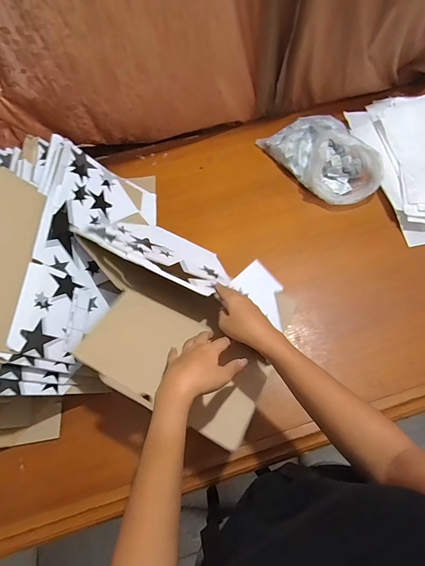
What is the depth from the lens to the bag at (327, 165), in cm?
75.6
